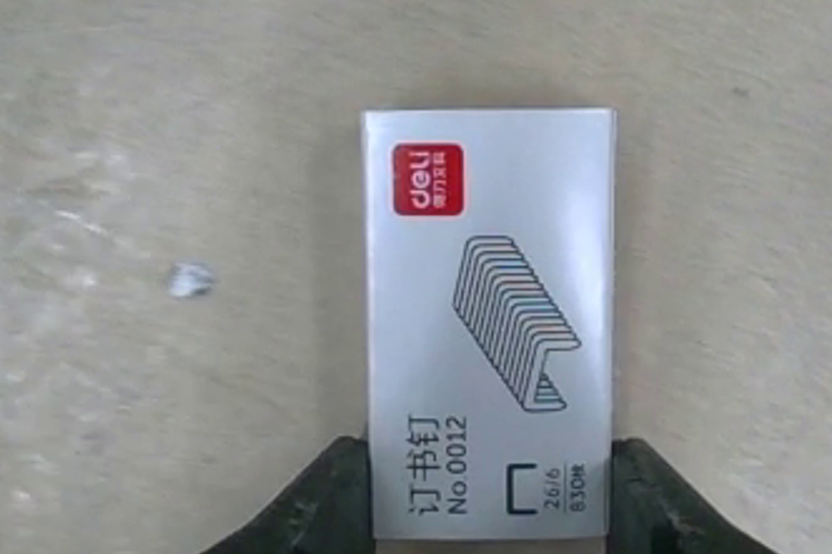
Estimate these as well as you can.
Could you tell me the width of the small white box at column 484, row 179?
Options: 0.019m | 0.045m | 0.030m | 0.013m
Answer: 0.030m
